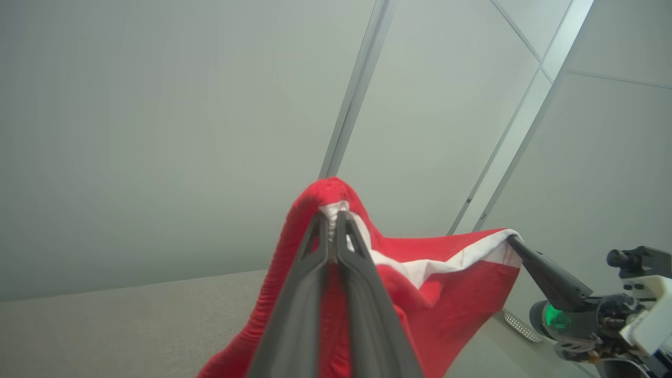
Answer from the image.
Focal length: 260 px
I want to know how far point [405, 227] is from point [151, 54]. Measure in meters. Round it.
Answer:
It's about 1.13 m.
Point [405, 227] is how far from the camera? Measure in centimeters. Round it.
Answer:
Depth: 126 cm.
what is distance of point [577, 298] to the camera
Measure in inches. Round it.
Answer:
Roughly 9 in.
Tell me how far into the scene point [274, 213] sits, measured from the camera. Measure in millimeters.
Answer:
About 804 mm.
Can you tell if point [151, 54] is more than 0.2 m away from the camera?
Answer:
Yes.
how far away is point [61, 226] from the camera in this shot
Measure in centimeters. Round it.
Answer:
It's 51 cm away.
